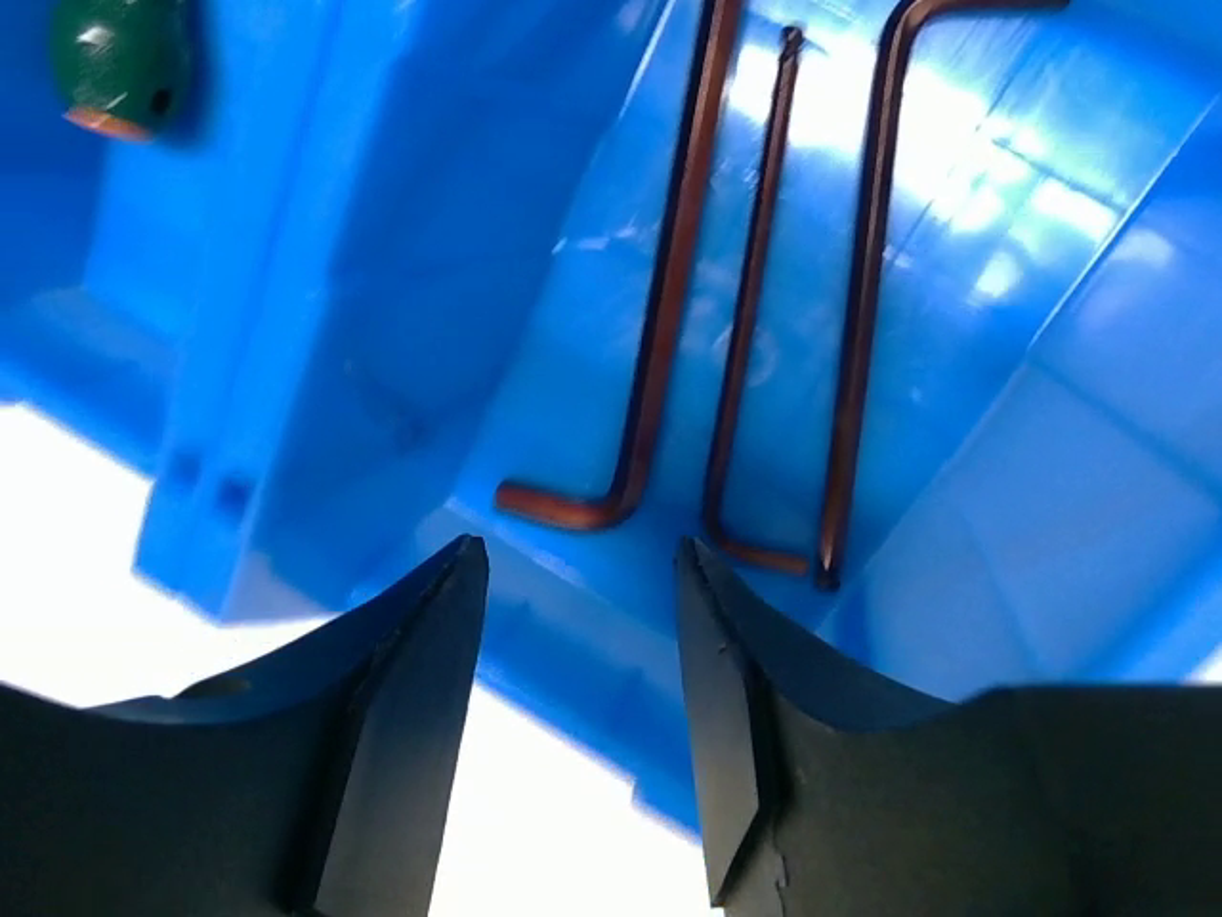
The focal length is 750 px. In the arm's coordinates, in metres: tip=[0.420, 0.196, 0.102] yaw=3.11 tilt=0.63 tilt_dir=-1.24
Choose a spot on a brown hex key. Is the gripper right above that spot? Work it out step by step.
Brown hex key: at (783, 562)
Where the gripper would land: (663, 443)
Error right in the image ≈ 0.038 m
Error up in the image ≈ -0.035 m
Image right, in the arm's axes = (cos(yaw), sin(yaw)) = (cos(3.11), sin(3.11)) = (-1.000, 0.032)
Image up, in the arm's axes = (-sin(yaw), cos(yaw)) = (-0.032, -1.000)
Move = error right × image right + error up × image up = 0.038 × (-1.000, 0.032) + (-0.035) × (-0.032, -1.000) = (-0.037, 0.036) m
Goal = tip + move = (0.420, 0.196) + (-0.037, 0.036) = (0.383, 0.232) m
Distance to move = √((-0.037)² + 0.036²) = 0.052 m
Lined up (within 0.02 m)? 0.052 ≥ 0.02, so no
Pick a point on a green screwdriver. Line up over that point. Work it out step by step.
Green screwdriver: at (121, 52)
Where the gripper would land: (663, 443)
Error right in the image ≈ -0.148 m
Error up in the image ≈ 0.108 m
Image right, in the arm's axes = (cos(yaw), sin(yaw)) = (cos(3.11), sin(3.11)) = (-1.000, 0.032)
Image up, in the arm's axes = (-sin(yaw), cos(yaw)) = (-0.032, -1.000)
Move = error right × image right + error up × image up = -0.148 × (-1.000, 0.032) + 0.108 × (-0.032, -1.000) = (0.145, -0.113) m
Goal = tip + move = (0.420, 0.196) + (0.145, -0.113) = (0.565, 0.083) m
Distance to move = √(0.145² + (-0.113)²) = 0.184 m
Lined up to begin with (within 0.02 m)? 0.184 ≥ 0.02, so no
